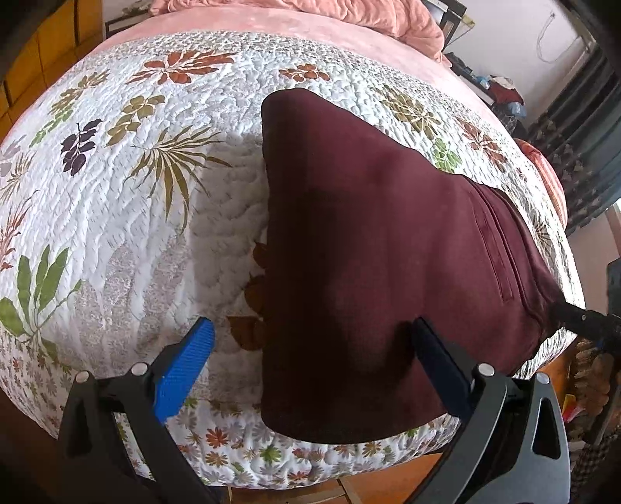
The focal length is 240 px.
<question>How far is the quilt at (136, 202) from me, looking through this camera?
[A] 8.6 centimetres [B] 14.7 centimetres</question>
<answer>B</answer>
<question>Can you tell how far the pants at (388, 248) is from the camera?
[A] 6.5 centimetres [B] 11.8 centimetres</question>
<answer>B</answer>
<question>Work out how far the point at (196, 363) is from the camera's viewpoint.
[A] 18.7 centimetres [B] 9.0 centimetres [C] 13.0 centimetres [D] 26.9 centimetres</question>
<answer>B</answer>
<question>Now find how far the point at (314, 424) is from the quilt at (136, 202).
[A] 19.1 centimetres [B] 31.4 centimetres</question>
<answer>A</answer>
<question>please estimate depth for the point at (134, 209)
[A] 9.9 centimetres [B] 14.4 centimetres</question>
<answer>B</answer>
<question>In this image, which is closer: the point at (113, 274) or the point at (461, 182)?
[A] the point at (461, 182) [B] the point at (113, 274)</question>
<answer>B</answer>
